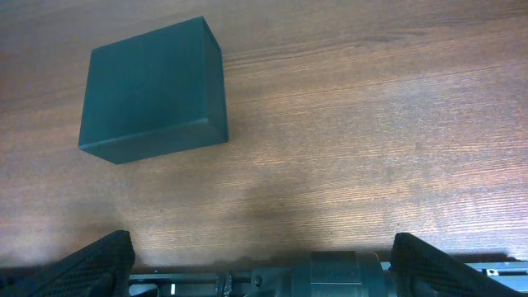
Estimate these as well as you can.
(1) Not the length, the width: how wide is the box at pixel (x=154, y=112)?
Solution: 21.9 centimetres.
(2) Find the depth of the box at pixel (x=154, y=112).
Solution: 37.3 centimetres.
